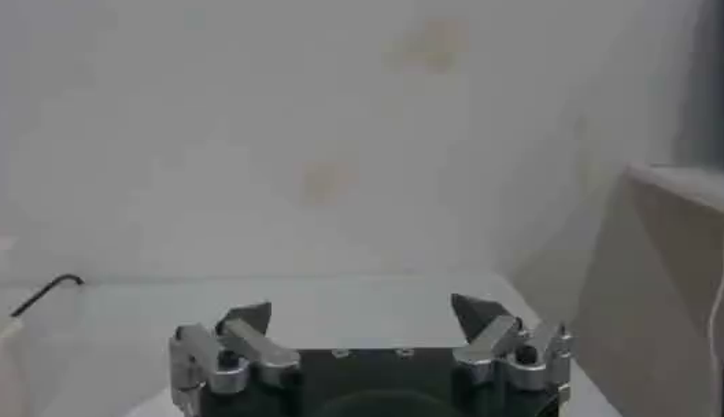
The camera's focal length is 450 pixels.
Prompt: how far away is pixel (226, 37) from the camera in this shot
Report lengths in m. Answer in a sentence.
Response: From where the picture was taken, pixel (226, 37) is about 0.558 metres away.

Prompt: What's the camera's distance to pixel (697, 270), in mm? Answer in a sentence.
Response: Pixel (697, 270) appears at a camera distance of 705 millimetres.

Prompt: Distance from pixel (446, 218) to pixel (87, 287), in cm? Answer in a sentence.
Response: The 3D distance between pixel (87, 287) and pixel (446, 218) comes to 53.1 centimetres.

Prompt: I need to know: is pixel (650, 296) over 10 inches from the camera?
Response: yes

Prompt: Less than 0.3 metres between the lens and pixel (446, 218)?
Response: no

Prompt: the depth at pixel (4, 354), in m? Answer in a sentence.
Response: The distance between the lens and pixel (4, 354) is 0.362 metres.

